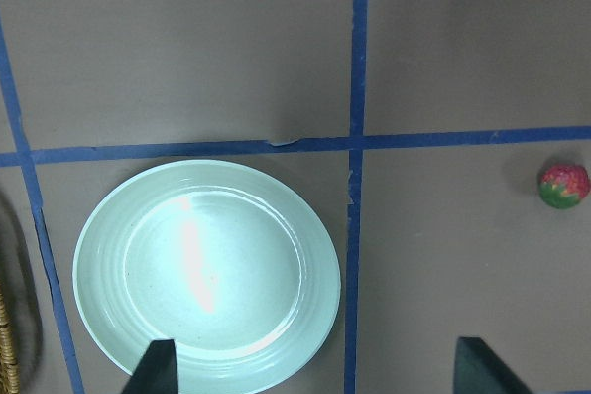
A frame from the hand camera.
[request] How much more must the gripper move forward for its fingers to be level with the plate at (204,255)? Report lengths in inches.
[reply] about 7.7 in
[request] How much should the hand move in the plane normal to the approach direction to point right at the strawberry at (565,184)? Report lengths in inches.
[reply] 7.1 in right, then 1.6 in up
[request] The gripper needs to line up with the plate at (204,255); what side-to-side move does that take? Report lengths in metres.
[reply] 0.075 m left
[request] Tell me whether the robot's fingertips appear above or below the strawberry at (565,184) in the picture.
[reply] below
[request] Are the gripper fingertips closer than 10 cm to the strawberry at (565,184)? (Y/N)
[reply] N
